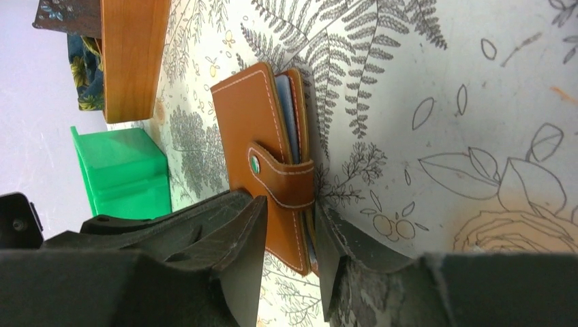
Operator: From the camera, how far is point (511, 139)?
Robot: approx. 3.3 in
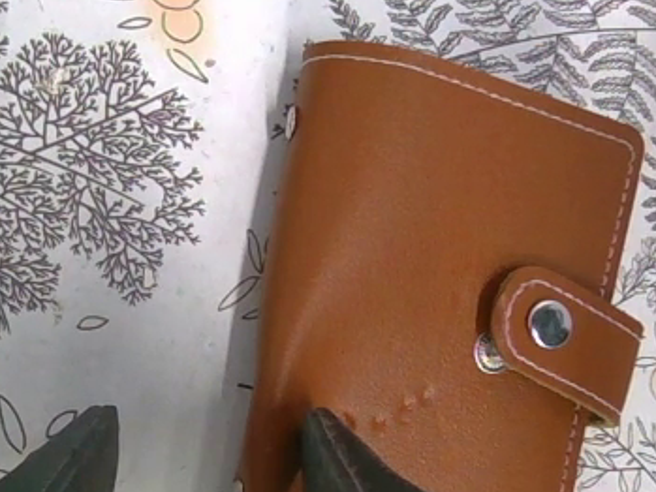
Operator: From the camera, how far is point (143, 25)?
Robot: approx. 6.1 in
